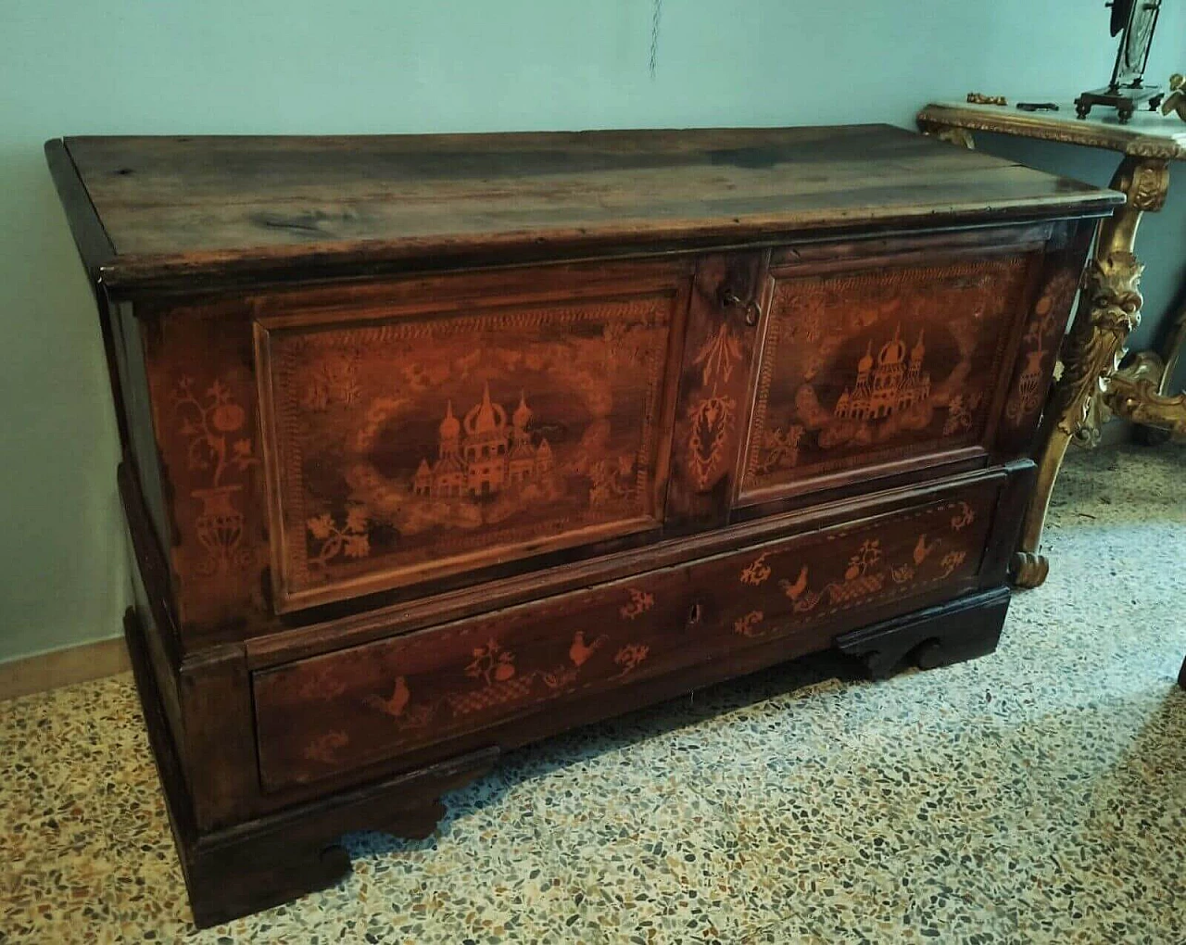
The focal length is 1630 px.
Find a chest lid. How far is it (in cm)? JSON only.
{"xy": [511, 199], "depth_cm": 208.8}
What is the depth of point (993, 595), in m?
2.70
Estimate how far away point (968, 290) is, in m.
2.37
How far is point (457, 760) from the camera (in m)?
2.22
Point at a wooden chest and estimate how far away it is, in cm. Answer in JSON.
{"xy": [545, 441], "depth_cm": 211.1}
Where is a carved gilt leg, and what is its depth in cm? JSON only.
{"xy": [1093, 346], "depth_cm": 274.7}
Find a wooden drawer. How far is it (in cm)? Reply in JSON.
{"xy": [609, 636], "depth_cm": 228.0}
